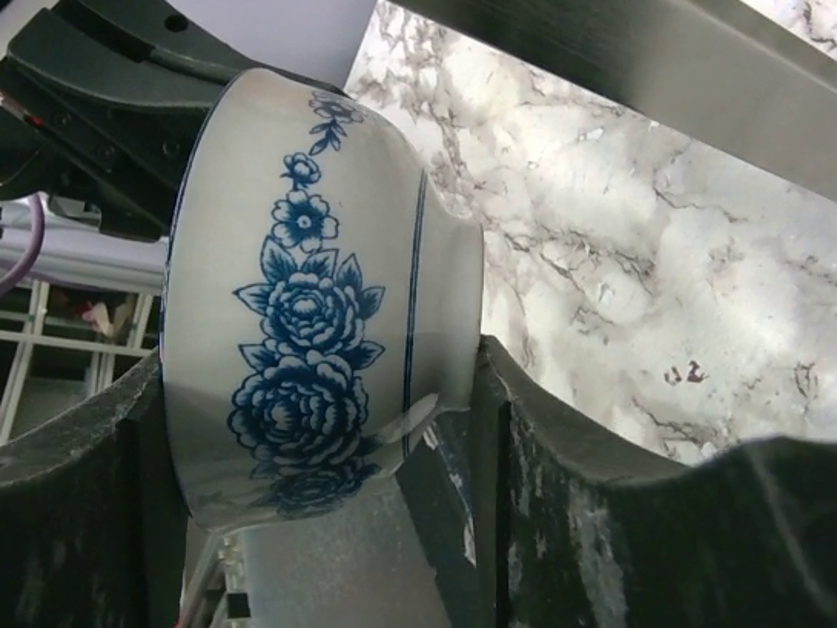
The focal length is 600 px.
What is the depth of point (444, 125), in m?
0.520
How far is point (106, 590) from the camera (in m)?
0.075
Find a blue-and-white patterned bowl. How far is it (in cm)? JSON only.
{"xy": [321, 294], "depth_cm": 10.9}
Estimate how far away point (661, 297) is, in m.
0.294
